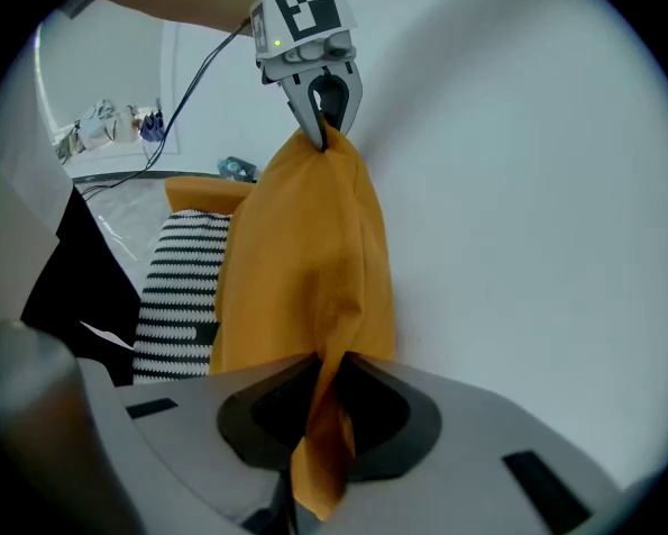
| distant one of point x=240, y=132, point x=400, y=135 | point x=240, y=132 |
| true distance point x=240, y=132 to point x=421, y=218 | 51 inches |
| point x=439, y=146 compared to point x=198, y=315, nearer | point x=439, y=146 |
| point x=203, y=251 range from camera | 25 inches |
| measured distance point x=400, y=135 to point x=439, y=146 | 3 inches |
| estimated depth of point x=421, y=218 | 8 inches |
